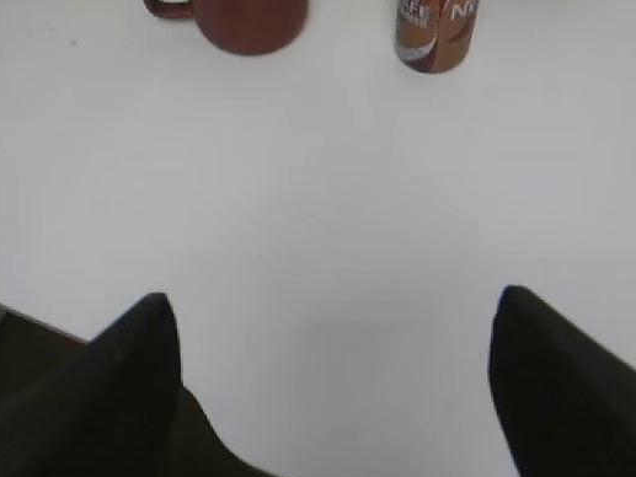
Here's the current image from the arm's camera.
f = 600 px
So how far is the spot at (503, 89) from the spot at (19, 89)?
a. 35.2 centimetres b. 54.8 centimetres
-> a
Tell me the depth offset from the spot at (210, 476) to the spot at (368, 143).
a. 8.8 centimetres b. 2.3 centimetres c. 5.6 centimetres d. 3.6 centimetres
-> a
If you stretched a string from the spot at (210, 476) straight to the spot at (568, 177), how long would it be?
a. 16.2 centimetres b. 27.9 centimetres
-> b
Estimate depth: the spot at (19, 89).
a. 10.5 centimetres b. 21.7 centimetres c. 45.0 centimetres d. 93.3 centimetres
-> c
